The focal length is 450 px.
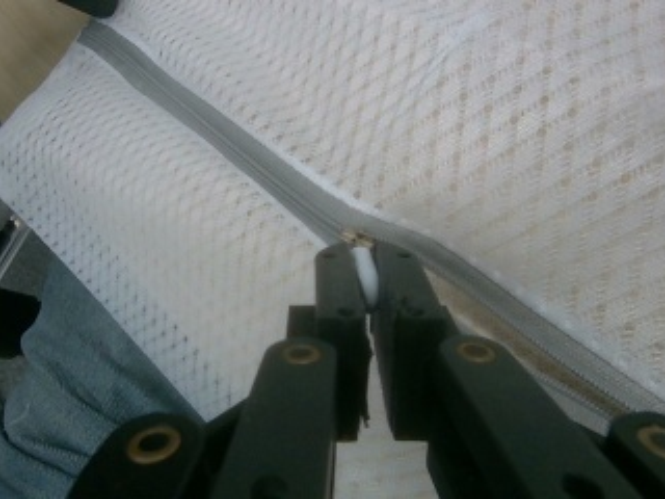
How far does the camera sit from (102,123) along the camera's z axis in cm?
20.8

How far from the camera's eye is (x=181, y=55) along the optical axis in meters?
0.205

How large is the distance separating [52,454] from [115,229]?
5.64 inches

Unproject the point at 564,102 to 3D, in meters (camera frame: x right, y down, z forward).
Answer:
(0.072, -0.046, 0.142)

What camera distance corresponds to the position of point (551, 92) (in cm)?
14.4

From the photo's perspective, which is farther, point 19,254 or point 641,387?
point 19,254

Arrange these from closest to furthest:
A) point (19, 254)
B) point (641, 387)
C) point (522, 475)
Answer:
1. point (522, 475)
2. point (641, 387)
3. point (19, 254)

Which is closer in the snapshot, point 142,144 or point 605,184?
point 605,184

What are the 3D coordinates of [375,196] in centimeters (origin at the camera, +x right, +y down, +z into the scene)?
(1.5, -1.9, 16.2)

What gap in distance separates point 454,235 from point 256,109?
10.0 centimetres

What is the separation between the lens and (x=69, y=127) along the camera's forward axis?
211mm

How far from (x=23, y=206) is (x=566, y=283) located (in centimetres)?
22.9

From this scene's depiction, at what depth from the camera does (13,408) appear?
268mm

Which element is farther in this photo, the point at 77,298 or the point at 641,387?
the point at 77,298

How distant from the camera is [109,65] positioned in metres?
0.223

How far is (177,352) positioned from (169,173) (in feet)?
0.247

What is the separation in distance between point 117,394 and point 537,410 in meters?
0.238

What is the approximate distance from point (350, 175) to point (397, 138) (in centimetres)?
2.2

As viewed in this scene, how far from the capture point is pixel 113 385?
24.0cm

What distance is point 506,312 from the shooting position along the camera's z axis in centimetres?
12.6

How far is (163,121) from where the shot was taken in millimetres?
203

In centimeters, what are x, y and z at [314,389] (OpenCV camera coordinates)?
(-0.2, 1.9, 6.1)

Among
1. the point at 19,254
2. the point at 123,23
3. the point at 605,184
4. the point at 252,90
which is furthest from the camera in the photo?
the point at 19,254
